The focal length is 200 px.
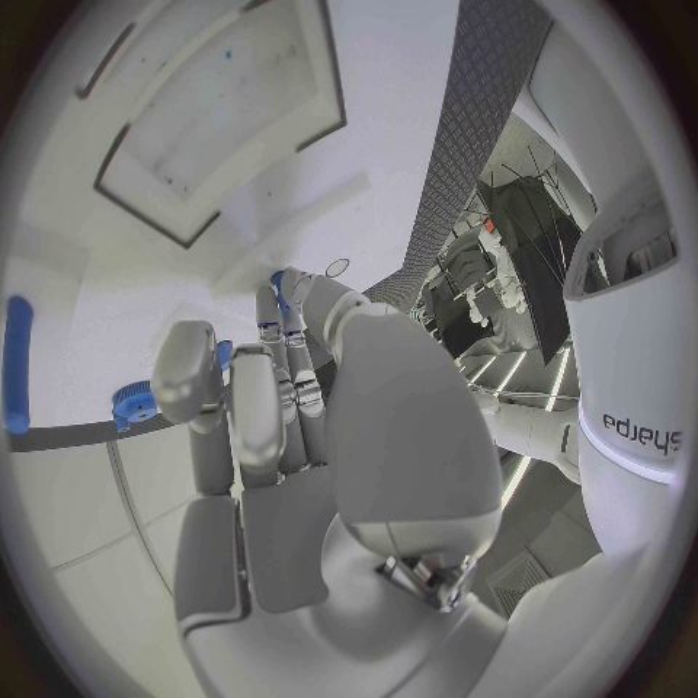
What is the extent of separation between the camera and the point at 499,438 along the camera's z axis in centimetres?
36.5

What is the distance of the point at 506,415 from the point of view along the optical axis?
358mm

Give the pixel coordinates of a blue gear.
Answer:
(134, 404)
